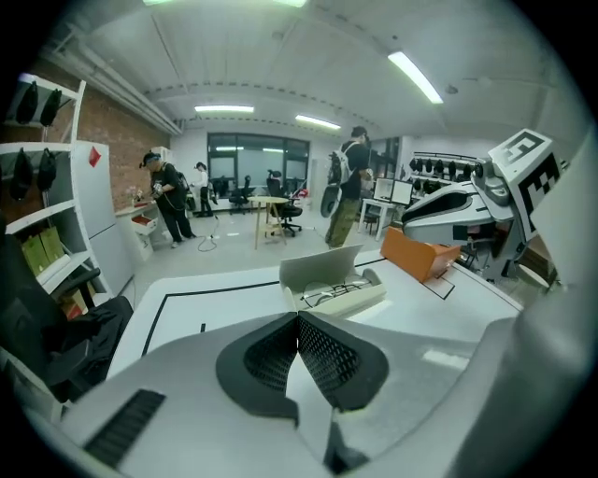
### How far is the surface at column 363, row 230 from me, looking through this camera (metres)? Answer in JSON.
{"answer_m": 3.30}

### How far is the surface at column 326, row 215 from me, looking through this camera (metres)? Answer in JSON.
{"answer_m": 1.95}

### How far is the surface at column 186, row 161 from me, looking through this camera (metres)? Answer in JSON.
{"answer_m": 3.20}

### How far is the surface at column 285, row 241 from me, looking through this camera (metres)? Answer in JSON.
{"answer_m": 2.26}

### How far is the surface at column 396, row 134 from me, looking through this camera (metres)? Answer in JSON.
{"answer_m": 3.05}

